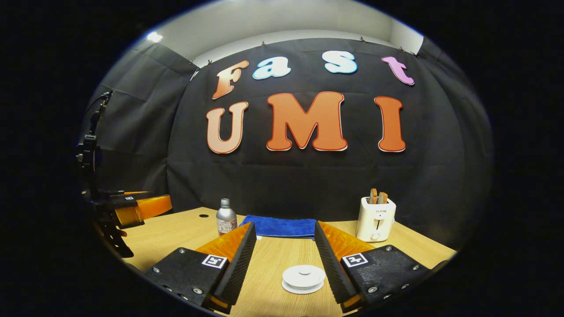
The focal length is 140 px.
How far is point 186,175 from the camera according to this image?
86.6 centimetres

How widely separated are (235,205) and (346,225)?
0.625m

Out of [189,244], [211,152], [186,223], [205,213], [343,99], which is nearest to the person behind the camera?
[189,244]

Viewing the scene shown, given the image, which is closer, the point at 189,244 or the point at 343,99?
the point at 189,244

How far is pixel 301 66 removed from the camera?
0.670 metres

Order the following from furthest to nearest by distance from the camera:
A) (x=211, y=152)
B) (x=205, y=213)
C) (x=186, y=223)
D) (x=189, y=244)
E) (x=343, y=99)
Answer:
(x=211, y=152)
(x=205, y=213)
(x=343, y=99)
(x=186, y=223)
(x=189, y=244)

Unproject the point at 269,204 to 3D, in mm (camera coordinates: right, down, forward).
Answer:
(-70, 258, 713)

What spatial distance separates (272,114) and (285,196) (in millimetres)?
489

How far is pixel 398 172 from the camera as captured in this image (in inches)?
20.55

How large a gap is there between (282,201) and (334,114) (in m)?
0.562

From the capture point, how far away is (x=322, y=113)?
631mm

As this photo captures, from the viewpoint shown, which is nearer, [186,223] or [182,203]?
[186,223]

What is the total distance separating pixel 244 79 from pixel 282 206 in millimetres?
941

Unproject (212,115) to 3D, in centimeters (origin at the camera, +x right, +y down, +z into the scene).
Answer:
(-48.6, -36.7, 82.3)

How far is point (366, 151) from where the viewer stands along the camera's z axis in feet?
1.897

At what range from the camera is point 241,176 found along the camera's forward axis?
75.5cm

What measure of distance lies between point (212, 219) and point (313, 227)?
49.5 cm

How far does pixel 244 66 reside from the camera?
78.4 centimetres

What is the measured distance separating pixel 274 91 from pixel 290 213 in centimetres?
76.7

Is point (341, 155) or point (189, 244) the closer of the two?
point (189, 244)

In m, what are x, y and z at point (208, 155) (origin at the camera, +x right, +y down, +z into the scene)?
(-0.483, -0.052, 0.814)

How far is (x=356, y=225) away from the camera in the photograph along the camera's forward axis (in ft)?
1.754

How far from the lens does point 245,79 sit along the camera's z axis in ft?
2.531
